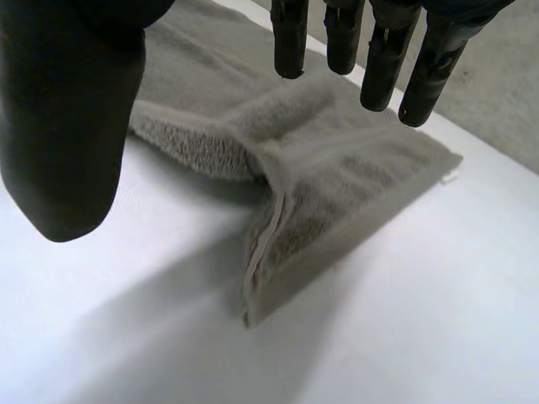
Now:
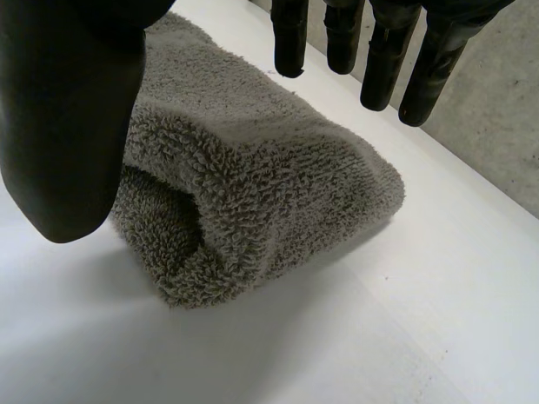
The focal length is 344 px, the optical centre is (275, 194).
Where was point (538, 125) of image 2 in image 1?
[520, 60]
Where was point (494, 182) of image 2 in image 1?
[481, 127]
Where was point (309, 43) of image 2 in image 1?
hidden
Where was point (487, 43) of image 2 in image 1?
out of view
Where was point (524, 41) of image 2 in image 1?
out of view
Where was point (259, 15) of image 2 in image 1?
out of view
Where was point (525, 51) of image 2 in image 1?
out of view
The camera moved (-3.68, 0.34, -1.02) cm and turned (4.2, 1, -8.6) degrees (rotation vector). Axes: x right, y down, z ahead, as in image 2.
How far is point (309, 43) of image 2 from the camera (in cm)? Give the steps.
In image 1: hidden, so can't triangulate
Estimated depth ≈ 77.2 cm
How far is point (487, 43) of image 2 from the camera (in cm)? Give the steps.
In image 1: out of view, so can't triangulate
Estimated depth ≈ 57.8 cm
